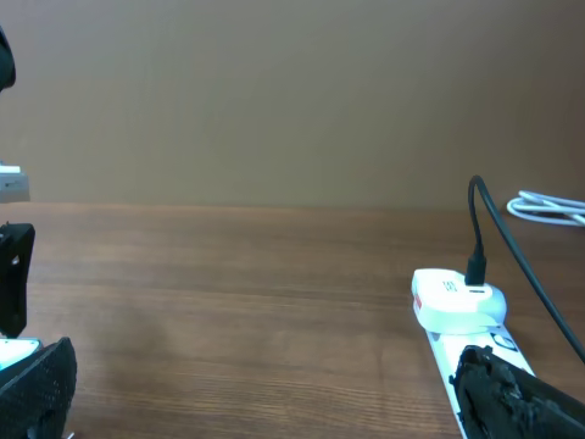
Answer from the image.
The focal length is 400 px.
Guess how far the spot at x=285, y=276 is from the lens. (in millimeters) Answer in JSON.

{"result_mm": 465}

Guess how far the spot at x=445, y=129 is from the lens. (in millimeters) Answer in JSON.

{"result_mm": 596}

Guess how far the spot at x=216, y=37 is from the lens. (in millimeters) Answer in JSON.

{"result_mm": 542}

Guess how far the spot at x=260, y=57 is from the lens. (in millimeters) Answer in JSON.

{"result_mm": 553}

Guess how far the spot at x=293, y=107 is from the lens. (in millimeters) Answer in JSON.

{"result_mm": 583}

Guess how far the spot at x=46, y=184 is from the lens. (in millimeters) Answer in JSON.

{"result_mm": 642}

